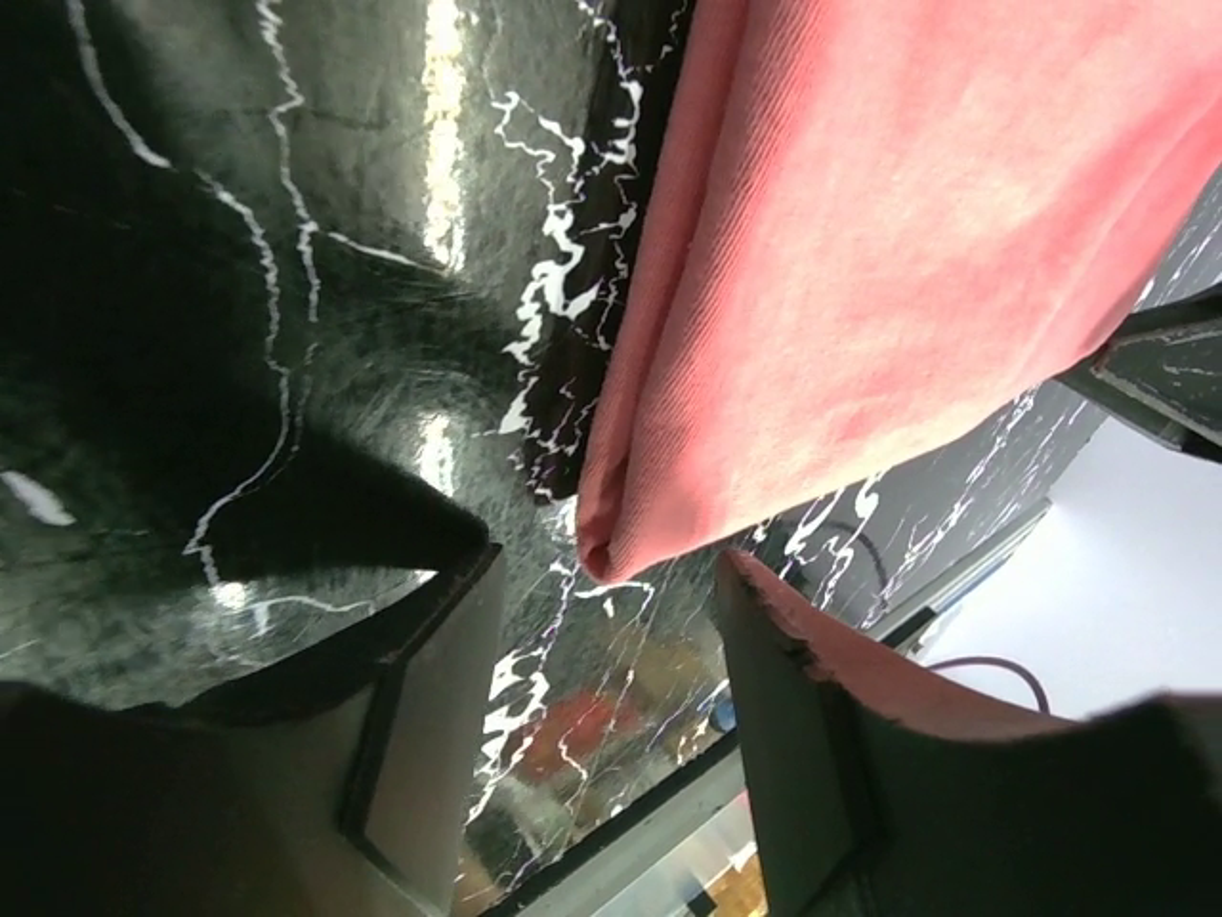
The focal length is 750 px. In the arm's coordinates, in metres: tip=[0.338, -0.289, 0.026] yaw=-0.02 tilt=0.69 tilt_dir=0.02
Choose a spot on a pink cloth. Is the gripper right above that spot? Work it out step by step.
Pink cloth: pixel (919, 199)
Where the gripper would land: (602, 559)
Offset right in the image ≈ 0.071 m
Offset up in the image ≈ 0.055 m
Image right, in the arm's axes = (cos(yaw), sin(yaw)) = (cos(-0.02), sin(-0.02)) = (1.000, -0.020)
Image up, in the arm's axes = (-sin(yaw), cos(yaw)) = (0.020, 1.000)
Move = offset right * image right + offset up * image up = 0.071 * (1.000, -0.020) + 0.055 * (0.020, 1.000) = (0.072, 0.054) m
Target = tip + move = (0.338, -0.289) + (0.072, 0.054) = (0.410, -0.235) m
Distance to move = sqrt(0.072^2 + 0.054^2) = 0.090 m
Lined up (within 0.02 m)? 0.090 >= 0.02, so no
